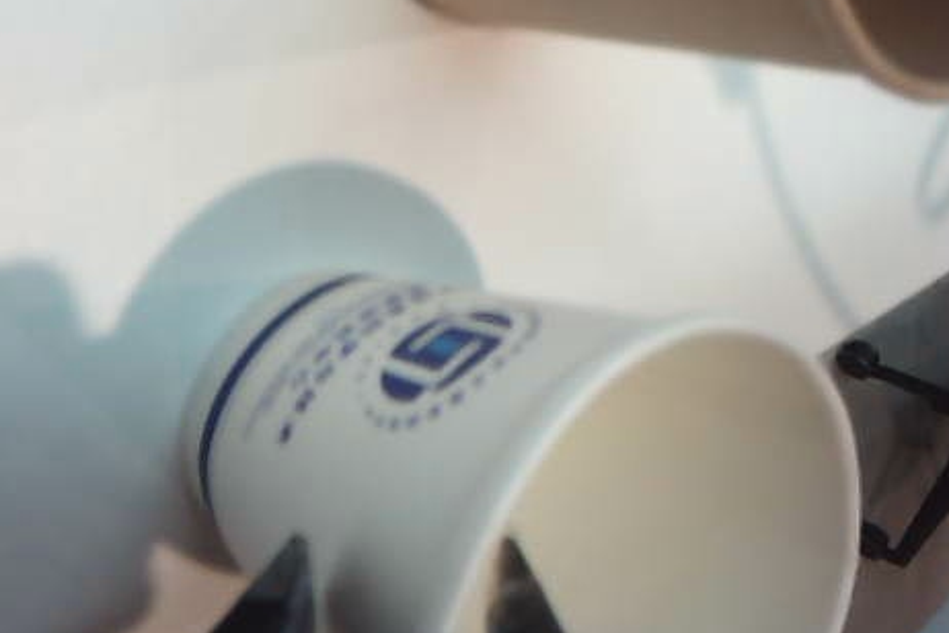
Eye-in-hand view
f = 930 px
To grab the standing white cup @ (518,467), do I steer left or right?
Right.
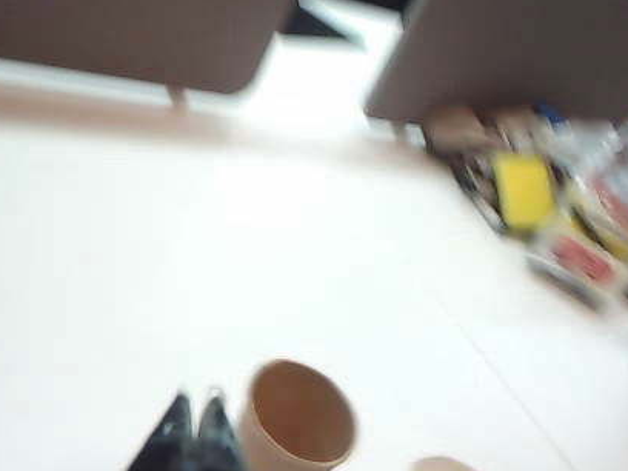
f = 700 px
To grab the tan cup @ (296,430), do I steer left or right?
Right.
